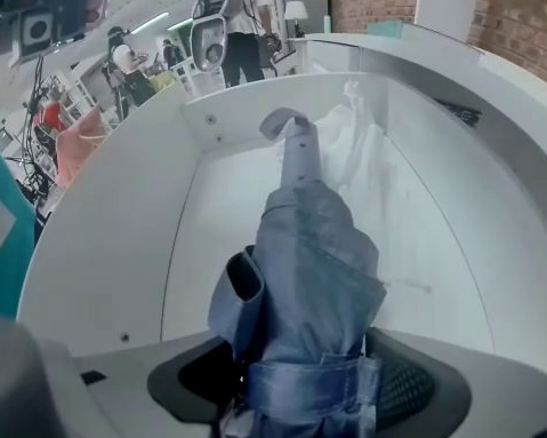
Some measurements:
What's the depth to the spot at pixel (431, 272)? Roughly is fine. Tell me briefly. The depth is 11cm.
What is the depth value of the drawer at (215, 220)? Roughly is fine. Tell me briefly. Roughly 19cm.
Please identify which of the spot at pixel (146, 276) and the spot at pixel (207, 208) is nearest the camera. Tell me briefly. The spot at pixel (146, 276), I think.
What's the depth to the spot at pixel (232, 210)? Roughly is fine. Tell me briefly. Looks like 19cm.
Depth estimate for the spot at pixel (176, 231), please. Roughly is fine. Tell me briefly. Close to 20cm.
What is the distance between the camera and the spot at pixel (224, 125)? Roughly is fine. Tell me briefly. 25cm.
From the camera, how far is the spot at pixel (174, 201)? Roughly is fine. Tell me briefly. Depth: 21cm.
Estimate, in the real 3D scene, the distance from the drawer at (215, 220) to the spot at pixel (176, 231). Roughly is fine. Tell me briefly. 6cm
